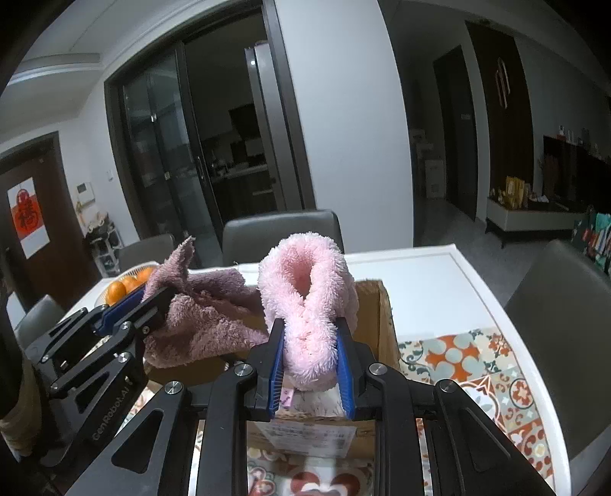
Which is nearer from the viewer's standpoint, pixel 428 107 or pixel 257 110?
pixel 257 110

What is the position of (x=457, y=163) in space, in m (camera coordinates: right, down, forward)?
(1.919, -1.286, 2.409)

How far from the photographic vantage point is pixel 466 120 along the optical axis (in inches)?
72.83

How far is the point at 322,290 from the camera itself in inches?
4.29

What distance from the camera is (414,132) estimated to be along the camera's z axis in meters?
2.863

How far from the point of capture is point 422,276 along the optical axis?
459 millimetres

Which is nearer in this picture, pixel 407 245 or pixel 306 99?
pixel 306 99

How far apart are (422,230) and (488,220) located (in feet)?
2.496

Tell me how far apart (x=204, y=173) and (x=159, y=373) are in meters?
1.546

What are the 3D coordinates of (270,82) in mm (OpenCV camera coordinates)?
(-236, -1123, 1134)

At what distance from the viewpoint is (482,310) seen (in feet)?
1.102

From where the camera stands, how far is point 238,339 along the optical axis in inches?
5.49

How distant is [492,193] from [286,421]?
8.325ft

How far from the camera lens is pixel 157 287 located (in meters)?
0.130

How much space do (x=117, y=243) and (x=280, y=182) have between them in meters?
1.610

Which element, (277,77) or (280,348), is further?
(277,77)

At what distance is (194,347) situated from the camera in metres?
0.127

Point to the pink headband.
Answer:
(306, 290)
